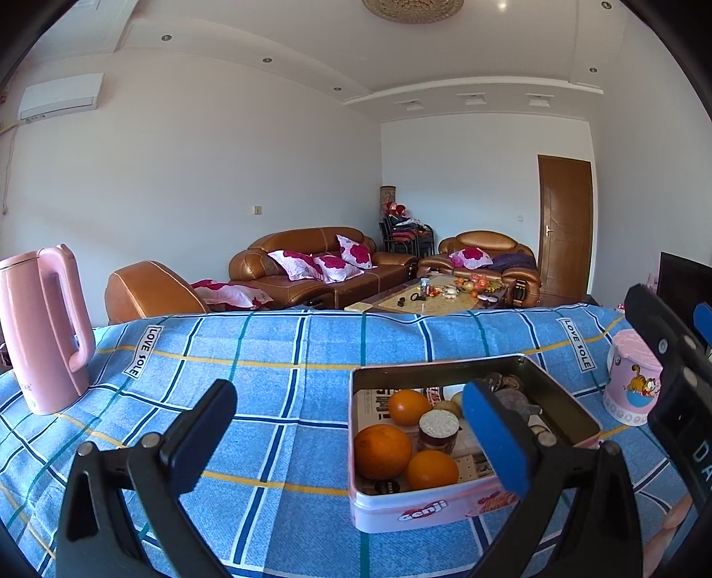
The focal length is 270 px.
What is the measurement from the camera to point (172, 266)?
6.415 ft

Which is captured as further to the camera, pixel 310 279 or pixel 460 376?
pixel 310 279

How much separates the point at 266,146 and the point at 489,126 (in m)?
3.307

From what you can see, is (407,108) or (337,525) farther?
(407,108)

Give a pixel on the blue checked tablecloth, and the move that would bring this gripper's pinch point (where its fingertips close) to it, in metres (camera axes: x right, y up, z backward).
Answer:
[266, 355], offset (-0.100, -0.029, -0.192)

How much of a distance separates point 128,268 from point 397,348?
4.379ft

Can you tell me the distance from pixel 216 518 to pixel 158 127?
2.651 metres

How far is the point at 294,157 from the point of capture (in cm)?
282.7

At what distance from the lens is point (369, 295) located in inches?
102.27

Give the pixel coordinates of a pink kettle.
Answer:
(42, 329)

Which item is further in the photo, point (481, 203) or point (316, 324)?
point (481, 203)

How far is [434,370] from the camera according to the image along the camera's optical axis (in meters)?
0.267

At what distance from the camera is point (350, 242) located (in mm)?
3193

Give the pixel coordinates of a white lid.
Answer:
(438, 429)

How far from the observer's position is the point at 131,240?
161.0cm

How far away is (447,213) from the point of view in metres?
3.884

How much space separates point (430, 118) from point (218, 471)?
492.8cm

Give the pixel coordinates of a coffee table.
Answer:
(426, 303)

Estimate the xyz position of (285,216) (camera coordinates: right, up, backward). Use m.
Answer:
(-0.701, 0.975, -2.873)

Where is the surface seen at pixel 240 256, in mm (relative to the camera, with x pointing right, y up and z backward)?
(-997, 442, -2378)

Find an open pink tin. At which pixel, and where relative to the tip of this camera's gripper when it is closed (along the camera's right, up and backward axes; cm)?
(423, 511), offset (4.6, -9.0, 0.5)

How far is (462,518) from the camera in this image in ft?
0.433
